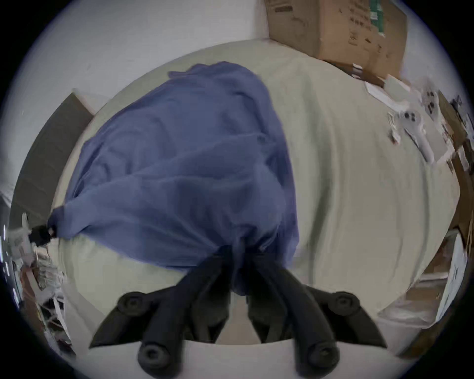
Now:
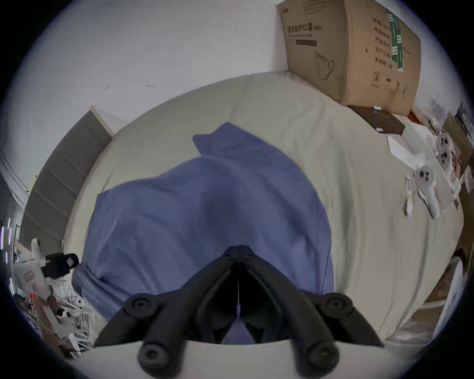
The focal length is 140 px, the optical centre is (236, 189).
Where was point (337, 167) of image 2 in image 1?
[303, 89]
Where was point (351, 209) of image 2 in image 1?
[322, 118]
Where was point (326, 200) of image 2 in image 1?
[289, 109]
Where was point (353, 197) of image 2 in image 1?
[322, 109]
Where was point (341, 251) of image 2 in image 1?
[314, 152]
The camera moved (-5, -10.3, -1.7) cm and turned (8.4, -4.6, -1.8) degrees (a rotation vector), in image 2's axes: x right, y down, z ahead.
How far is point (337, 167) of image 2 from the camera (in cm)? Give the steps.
In image 1: (303, 89)
Lens distortion: too large to triangulate
Estimated depth ≈ 21.7 cm
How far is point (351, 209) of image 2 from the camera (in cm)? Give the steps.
In image 1: (322, 118)
Lens distortion: too large to triangulate
Estimated depth ≈ 17.2 cm
